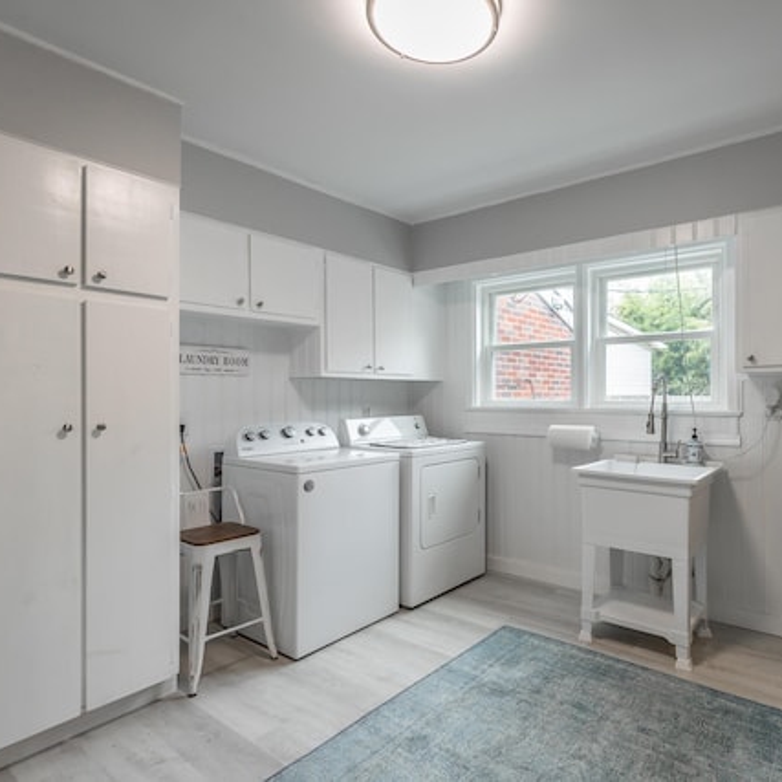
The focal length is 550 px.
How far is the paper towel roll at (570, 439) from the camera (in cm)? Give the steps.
Endpoints: (546, 436), (599, 438)
Physical size ~ 32.5 cm
Size in the image = sqrt((599 - 546)**2 + (438 - 436)**2) = 53 px
Depth = focal length * physical size / size in the image = 550 * 32.5 / 53 = 337.3 cm
